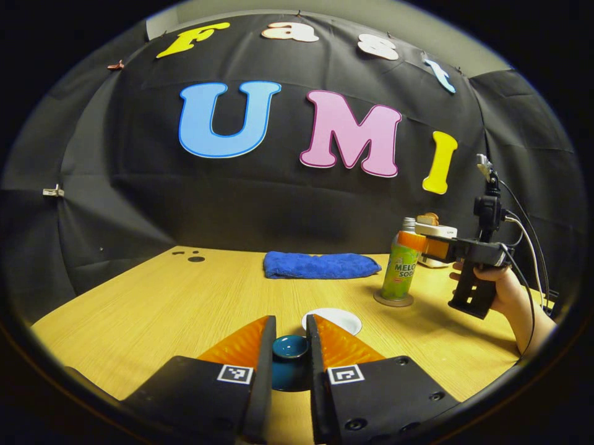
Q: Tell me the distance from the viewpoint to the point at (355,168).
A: 634 millimeters.
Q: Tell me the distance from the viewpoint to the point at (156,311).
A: 237 millimeters.
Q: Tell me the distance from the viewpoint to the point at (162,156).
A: 498 millimeters.
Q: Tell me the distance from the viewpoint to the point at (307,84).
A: 527 millimeters.
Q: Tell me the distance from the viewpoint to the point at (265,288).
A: 417 millimeters.
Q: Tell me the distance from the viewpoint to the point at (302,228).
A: 670 millimeters.
